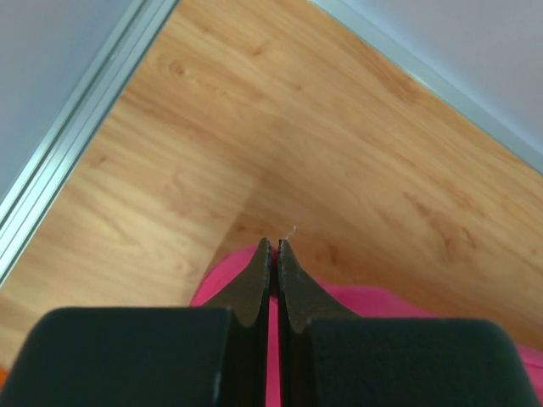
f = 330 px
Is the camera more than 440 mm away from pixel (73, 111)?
No
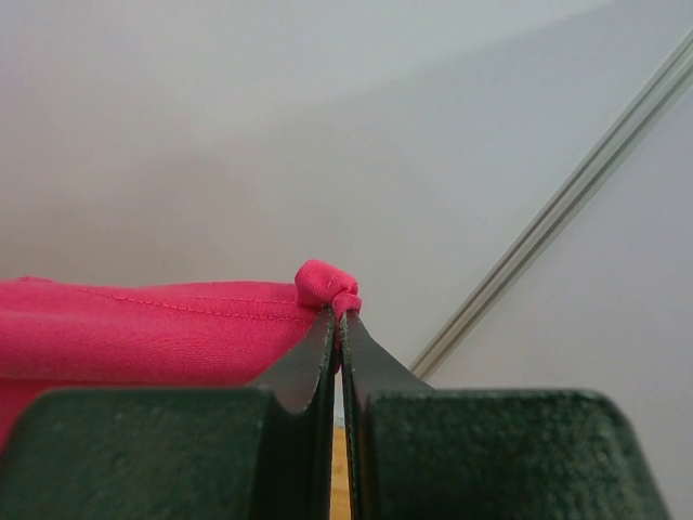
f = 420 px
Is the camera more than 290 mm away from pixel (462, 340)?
Yes
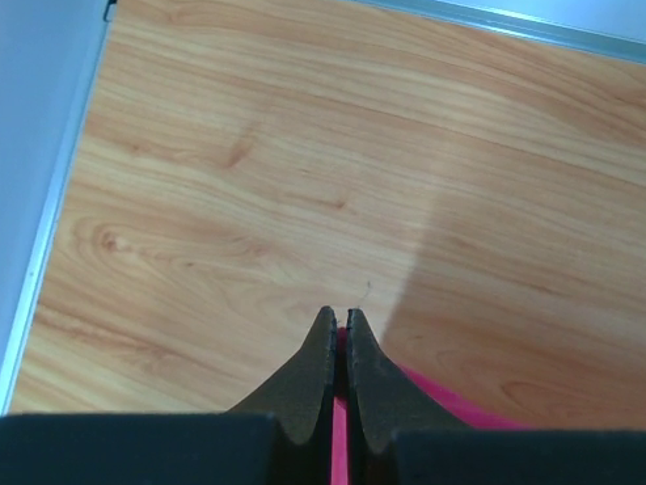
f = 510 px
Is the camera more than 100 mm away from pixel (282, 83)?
Yes
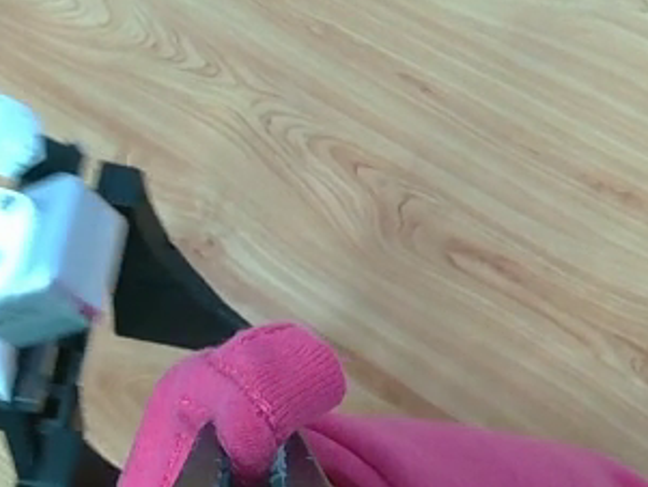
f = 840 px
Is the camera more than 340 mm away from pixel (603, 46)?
Yes
